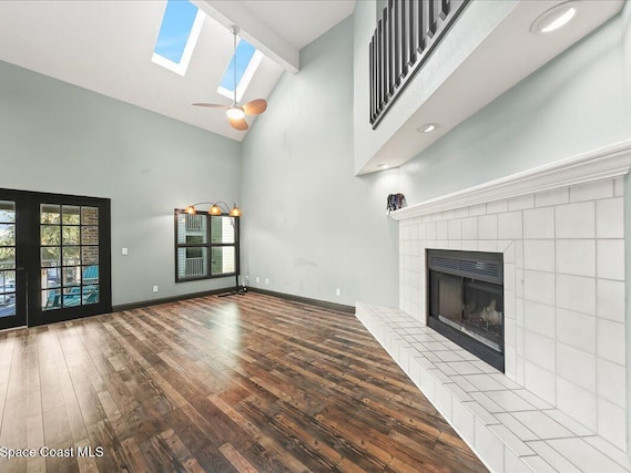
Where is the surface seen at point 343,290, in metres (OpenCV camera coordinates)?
(0.48, 0.98, 4.49)

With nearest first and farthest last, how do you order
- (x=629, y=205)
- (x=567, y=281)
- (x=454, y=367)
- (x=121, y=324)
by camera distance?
(x=629, y=205) → (x=567, y=281) → (x=454, y=367) → (x=121, y=324)

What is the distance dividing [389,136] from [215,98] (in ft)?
14.7

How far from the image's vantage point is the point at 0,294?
3592 mm

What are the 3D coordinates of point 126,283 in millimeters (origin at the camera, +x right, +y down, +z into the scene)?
(-3703, 911, 4752)

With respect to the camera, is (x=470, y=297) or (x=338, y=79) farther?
(x=338, y=79)

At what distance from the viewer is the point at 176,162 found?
5.49 m

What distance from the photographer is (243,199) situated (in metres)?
6.66

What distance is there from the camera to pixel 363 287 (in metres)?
4.21

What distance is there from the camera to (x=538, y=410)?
60.5 inches

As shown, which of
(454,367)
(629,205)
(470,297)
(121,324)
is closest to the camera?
(629,205)

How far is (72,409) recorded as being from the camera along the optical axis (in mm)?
1881

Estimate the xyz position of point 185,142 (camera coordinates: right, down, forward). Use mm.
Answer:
(-3005, -2168, 5635)

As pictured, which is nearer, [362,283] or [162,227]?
[362,283]

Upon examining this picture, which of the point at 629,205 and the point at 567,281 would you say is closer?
the point at 629,205

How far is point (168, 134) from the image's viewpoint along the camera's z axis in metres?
5.35

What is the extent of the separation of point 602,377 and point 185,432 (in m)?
2.45

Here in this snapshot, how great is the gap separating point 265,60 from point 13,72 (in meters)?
4.15

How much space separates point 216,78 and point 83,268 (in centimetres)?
447

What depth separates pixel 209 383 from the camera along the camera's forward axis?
2237 mm

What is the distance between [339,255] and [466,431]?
311 centimetres

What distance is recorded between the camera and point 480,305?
233 cm

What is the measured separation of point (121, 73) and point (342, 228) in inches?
191
